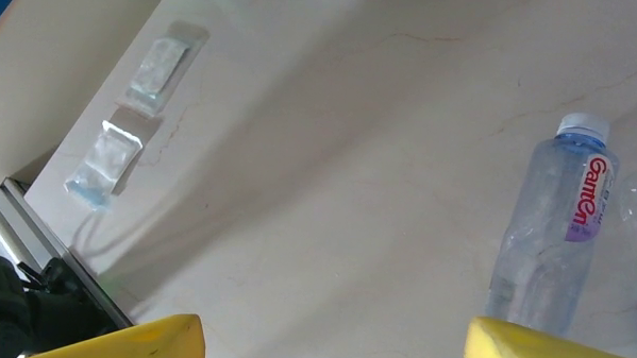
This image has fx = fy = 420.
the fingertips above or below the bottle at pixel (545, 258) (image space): below
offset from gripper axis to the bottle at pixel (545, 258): 5.3 inches right and 3.5 inches down
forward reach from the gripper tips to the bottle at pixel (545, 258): 5.9 inches
